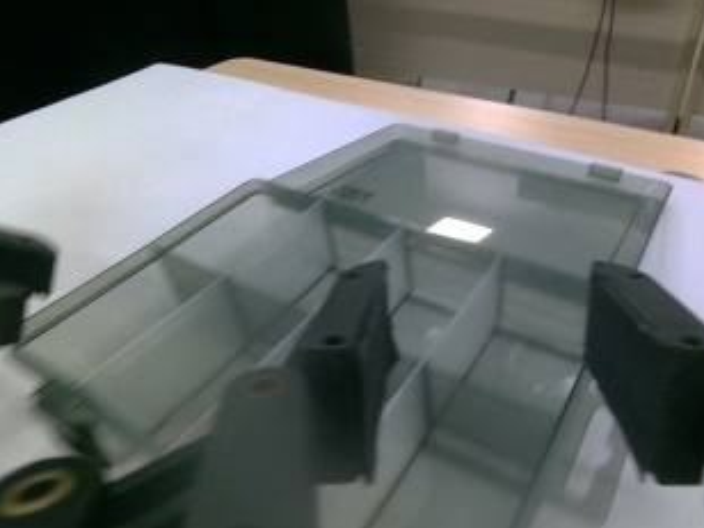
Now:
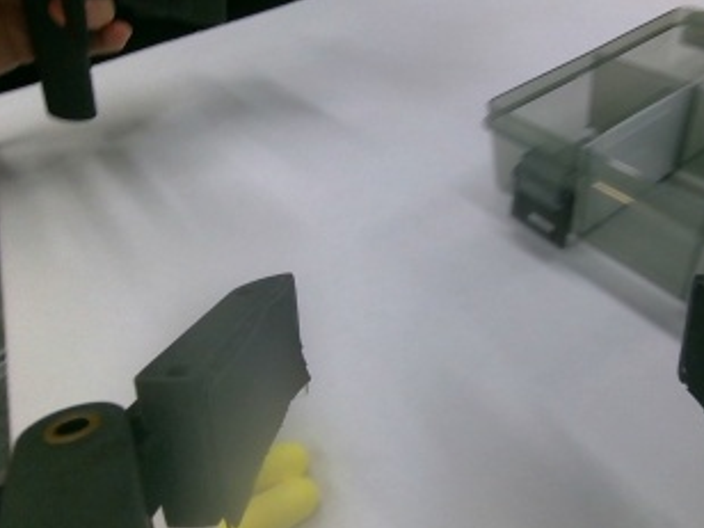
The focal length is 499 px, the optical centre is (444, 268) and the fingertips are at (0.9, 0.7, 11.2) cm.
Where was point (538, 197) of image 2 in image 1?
[60, 428]
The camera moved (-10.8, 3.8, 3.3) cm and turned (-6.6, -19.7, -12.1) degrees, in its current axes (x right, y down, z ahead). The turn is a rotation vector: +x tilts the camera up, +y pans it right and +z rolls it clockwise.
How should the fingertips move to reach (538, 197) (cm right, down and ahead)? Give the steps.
Same point in image 1: (60, 428)
Lens distortion: small
Corrected for the turn = (60, 428) rotated by (6.6, 19.7, 12.1) degrees = (273, 293)
Shift in x = 273 - 538 = -265 px
Pixels from centre = 273 - 444 = -171 px
Depth = (focal length · move right - pixels from centre · move ahead) / shift = (499 · (-10.8) - (-171) · 3.3) / (-265) = (-5389.2 - (-564.3)) / (-265) = -4824.9 / (-265) = 18.2 cm
Right of the camera = (x - centre x) · depth / focal length = (538 - 444) · 18.2 / 499 = 3.4 cm
Down from the camera = (y - centre y) · depth / focal length = (197 - 268) · 18.2 / 499 = -2.6 cm
Offset = (right, down, depth) - fingertips = (3.4, -2.6, 18.2) - (0.9, 0.7, 11.2) = (2.5, -3.3, 7.0) cm
Would closing now pinch that exact spot? no
